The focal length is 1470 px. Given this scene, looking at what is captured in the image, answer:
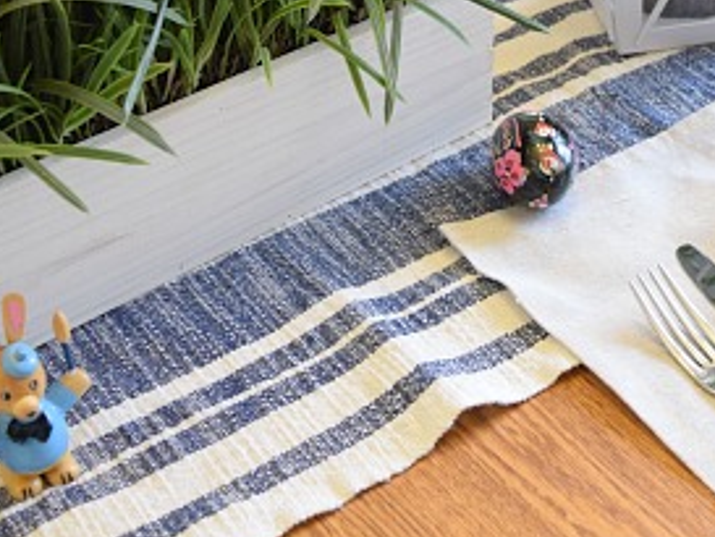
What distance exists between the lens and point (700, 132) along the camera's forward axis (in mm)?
835

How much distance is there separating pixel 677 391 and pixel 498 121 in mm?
224

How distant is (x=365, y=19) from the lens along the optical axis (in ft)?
2.52

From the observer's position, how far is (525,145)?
77 cm

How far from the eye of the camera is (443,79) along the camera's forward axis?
82cm

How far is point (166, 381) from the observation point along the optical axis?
0.72 m

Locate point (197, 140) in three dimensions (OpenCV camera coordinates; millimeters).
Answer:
(-77, -63, 732)

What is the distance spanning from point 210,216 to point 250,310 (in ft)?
0.17

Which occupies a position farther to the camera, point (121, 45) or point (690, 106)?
point (690, 106)

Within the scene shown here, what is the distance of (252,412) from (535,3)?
387 millimetres

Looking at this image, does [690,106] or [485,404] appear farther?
[690,106]

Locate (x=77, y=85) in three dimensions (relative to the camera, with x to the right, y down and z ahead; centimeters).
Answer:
(-13, -8, 68)

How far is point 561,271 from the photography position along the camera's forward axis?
76 centimetres

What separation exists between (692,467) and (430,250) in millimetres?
194

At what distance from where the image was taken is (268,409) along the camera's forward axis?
2.31ft

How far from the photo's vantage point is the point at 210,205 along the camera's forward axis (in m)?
0.76

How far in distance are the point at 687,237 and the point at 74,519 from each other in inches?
13.3

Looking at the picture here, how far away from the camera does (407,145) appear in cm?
83

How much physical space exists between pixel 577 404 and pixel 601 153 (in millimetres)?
190

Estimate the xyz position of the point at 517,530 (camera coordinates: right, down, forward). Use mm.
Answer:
(71, 115, 651)
